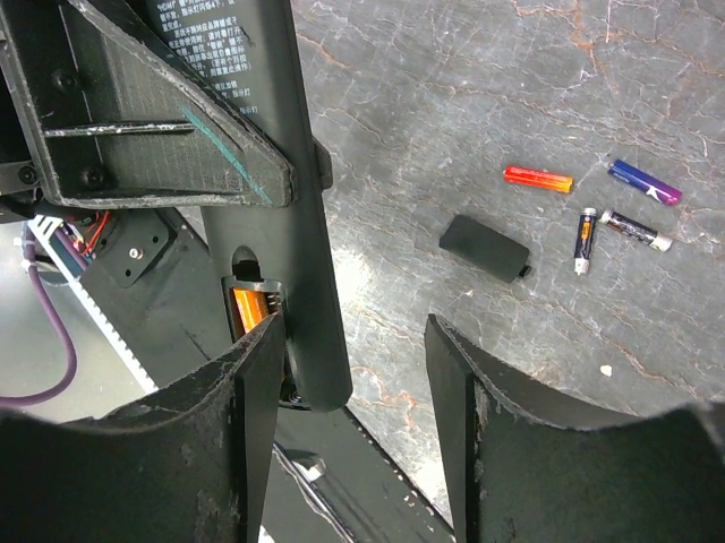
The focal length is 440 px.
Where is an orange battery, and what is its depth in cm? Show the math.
Pixel: (514, 174)
Edge pixels: (504, 172), (571, 185)
Size in pixels = sqrt((571 - 504)**2 + (185 - 172)**2) = 68 px
Physical size ~ 4.3 cm
Distance = focal length * physical size / size in pixels = 440 * 4.3 / 68 = 27.8 cm
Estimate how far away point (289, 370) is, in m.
0.163
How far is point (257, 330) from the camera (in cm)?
12.9
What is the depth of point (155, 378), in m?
0.378
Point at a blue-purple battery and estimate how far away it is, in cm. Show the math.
Pixel: (636, 178)
Edge pixels: (611, 165), (678, 201)
Size in pixels = sqrt((678 - 611)**2 + (201 - 165)**2) = 76 px
Physical size ~ 4.4 cm
Distance = focal length * physical size / size in pixels = 440 * 4.4 / 76 = 25.5 cm
